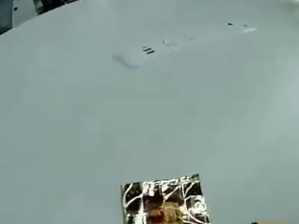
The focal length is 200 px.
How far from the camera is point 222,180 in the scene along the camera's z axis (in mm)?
150

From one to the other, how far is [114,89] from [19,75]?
20.9cm

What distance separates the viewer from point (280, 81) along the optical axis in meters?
0.235

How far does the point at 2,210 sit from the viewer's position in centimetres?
14.1

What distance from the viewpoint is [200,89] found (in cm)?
23.0

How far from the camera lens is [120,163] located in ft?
0.559

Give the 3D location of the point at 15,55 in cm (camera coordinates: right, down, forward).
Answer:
(-31.2, -13.8, 38.4)

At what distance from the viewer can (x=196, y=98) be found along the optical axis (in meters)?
0.219

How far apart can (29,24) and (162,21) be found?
50.0 cm

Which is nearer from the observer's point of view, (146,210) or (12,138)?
(146,210)

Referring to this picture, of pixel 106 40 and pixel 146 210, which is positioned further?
pixel 106 40

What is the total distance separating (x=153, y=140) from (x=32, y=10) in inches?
81.71

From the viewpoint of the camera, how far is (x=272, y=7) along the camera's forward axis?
0.524m

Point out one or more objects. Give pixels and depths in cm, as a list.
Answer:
- gold foil packet (167, 218): 13.1 cm

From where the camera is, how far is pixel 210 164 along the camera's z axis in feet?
0.529

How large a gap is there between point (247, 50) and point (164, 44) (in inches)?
5.42

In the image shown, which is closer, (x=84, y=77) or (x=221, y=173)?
(x=221, y=173)

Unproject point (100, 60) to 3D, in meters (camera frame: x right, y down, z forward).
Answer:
(-0.075, -0.079, 0.298)
